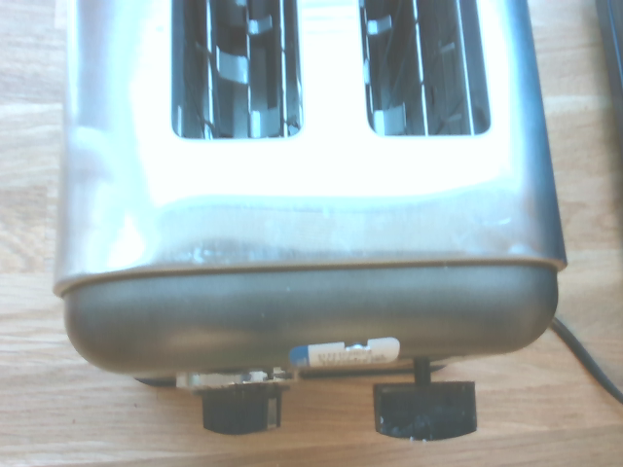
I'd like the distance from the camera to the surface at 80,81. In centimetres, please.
About 18 cm

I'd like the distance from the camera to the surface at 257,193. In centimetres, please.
About 16 cm

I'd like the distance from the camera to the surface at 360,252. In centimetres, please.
About 16 cm

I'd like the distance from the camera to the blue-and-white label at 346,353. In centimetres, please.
About 17 cm

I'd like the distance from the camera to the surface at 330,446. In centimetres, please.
About 32 cm

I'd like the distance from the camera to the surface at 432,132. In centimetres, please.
About 22 cm

